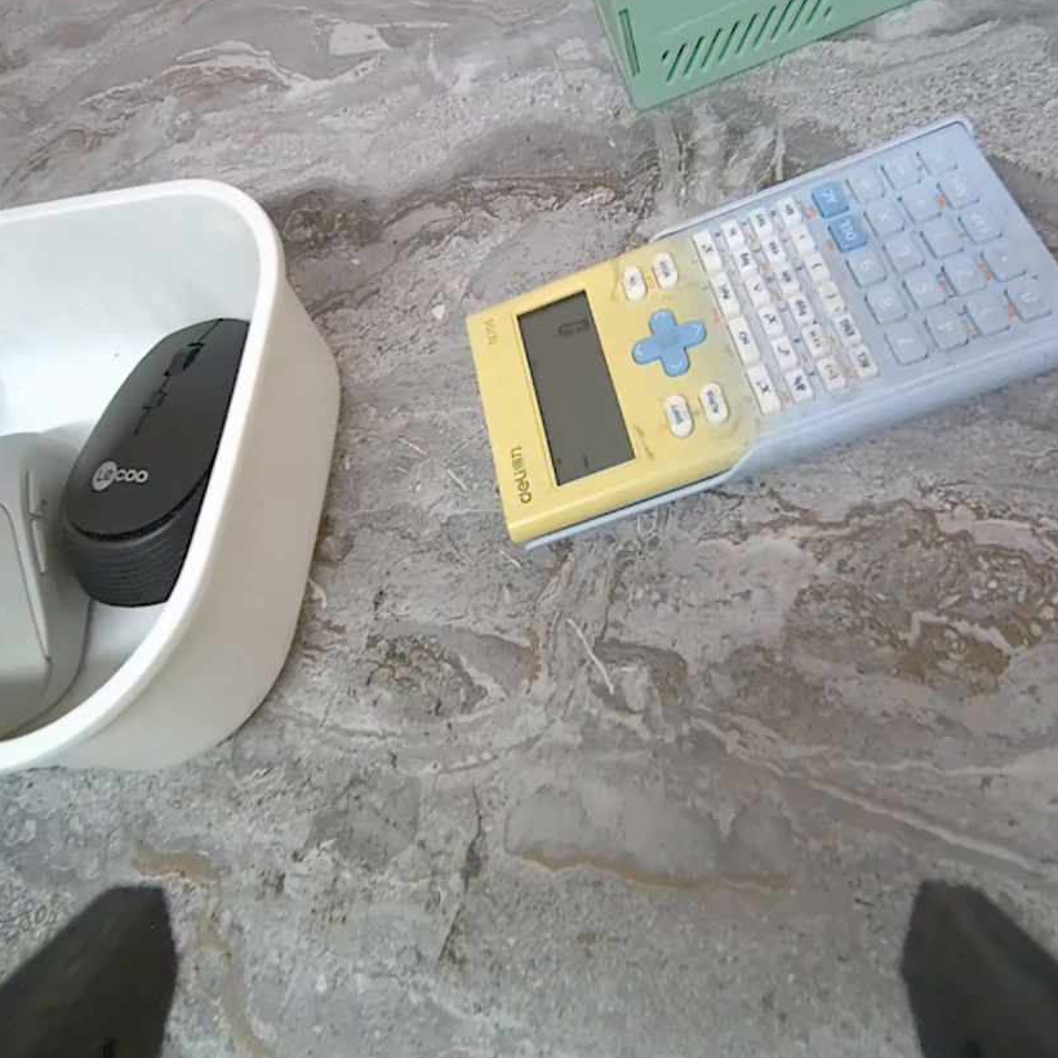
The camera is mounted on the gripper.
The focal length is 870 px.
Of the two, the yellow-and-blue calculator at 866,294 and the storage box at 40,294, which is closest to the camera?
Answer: yellow-and-blue calculator
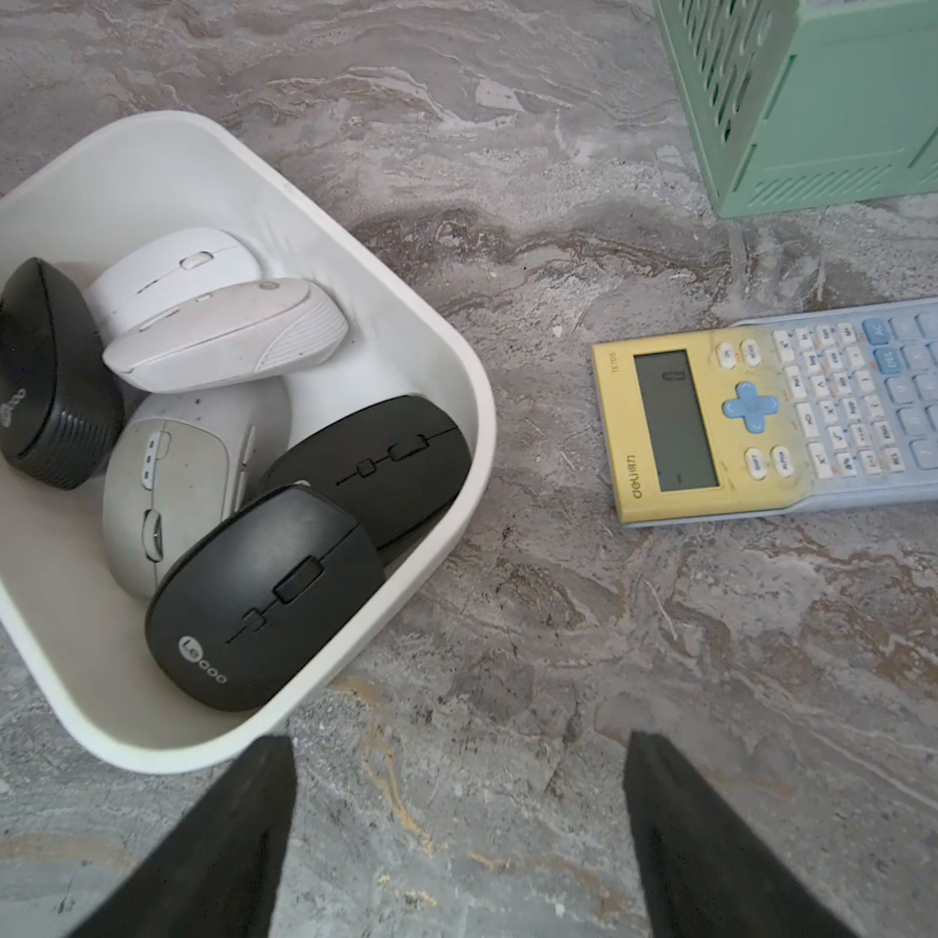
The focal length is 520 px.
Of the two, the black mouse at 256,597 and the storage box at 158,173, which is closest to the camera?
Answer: black mouse
